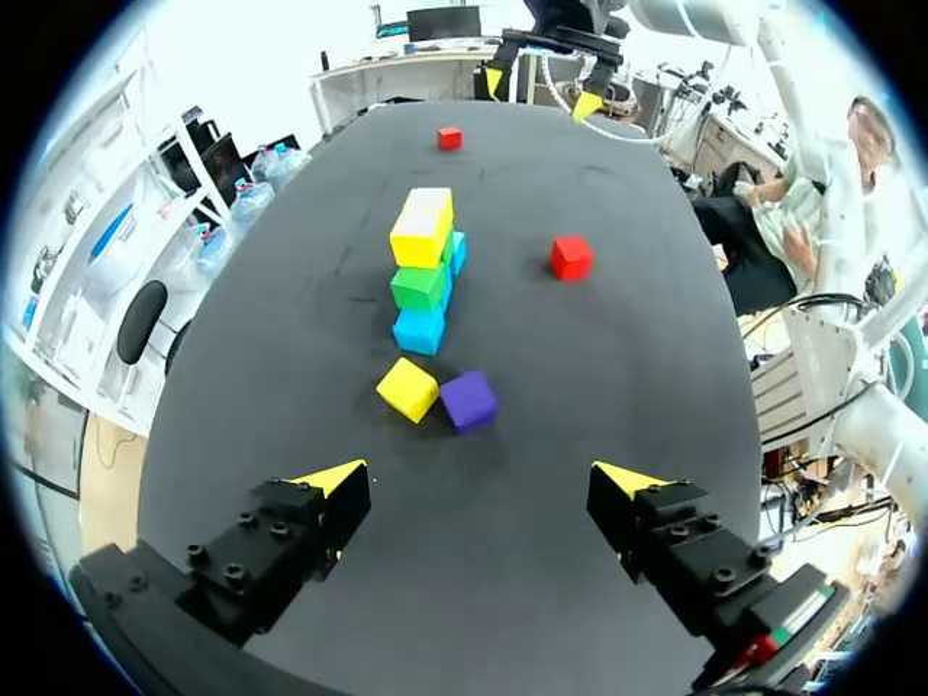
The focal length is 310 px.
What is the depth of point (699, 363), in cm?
24.1
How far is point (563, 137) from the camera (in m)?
0.45
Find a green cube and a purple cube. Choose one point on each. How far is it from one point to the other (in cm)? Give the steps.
Green cube: pixel (416, 289), depth ≈ 20.4 cm
Purple cube: pixel (469, 398), depth ≈ 20.0 cm
Offset across the image ≈ 8.2 cm
Depth offset = 20.4 − 20.0 = 0.4 cm
Distance = √(offset across the image² + depth offset²) = √(8.2² + 0.4²) = 8.2 cm
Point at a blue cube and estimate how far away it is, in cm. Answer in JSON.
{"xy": [416, 332], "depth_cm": 22.2}
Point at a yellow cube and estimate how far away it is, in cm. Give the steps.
Position in the image: (408, 387)
Opposite edges: (395, 408), (422, 371)
Span in pixels = √((422 − 395)² + (408 − 371)²) = 46 px
Real span ≈ 3.2 cm
Depth = focal length × real span / span in pixels = 310 × 3.2 / 46 = 21.6 cm
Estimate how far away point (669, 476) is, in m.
0.20
